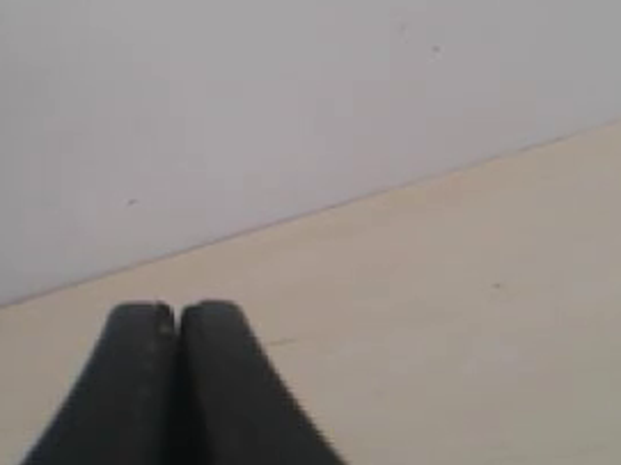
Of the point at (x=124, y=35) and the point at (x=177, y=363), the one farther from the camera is the point at (x=124, y=35).
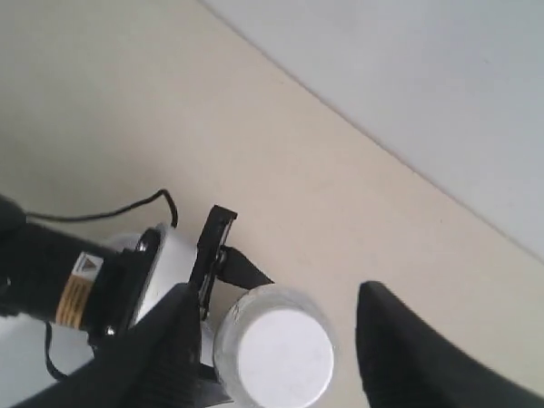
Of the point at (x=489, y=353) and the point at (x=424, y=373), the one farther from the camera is the point at (x=489, y=353).
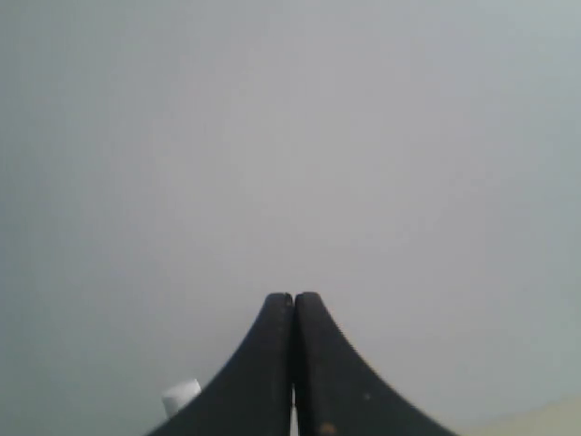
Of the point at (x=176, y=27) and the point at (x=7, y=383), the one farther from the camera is the point at (x=7, y=383).
